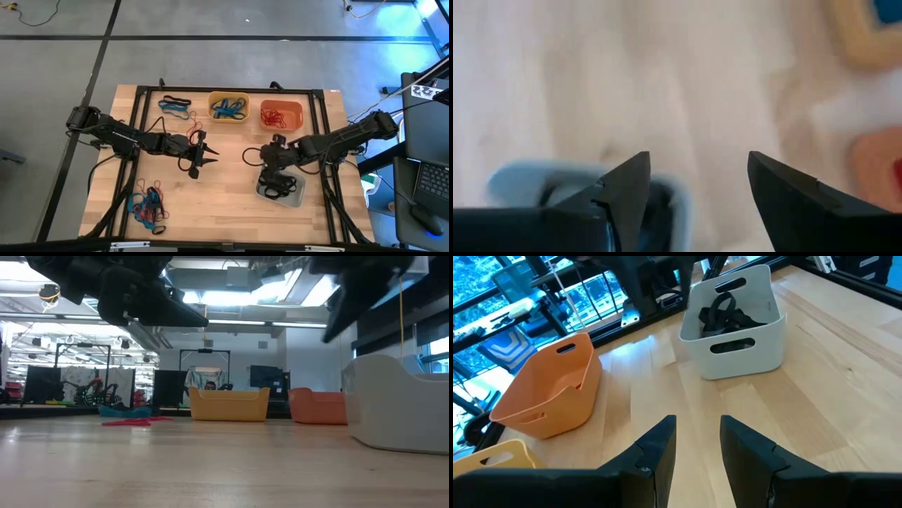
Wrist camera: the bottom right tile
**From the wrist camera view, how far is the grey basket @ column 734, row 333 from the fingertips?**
0.200 metres from the fingertips.

